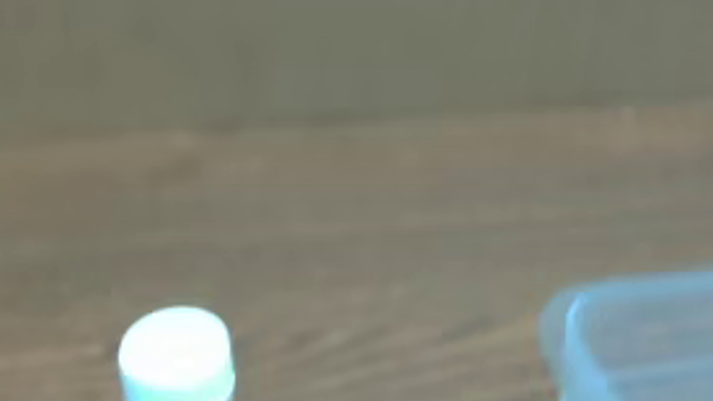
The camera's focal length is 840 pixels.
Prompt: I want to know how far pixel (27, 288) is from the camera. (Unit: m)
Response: 0.436 m

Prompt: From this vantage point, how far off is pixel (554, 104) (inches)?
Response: 25.0 in

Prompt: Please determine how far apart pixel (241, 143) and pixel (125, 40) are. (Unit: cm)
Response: 10.8 cm

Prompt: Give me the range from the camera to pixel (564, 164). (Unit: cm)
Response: 55.5 cm

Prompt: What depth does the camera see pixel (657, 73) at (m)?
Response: 0.633 m

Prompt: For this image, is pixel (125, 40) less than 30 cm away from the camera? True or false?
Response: false

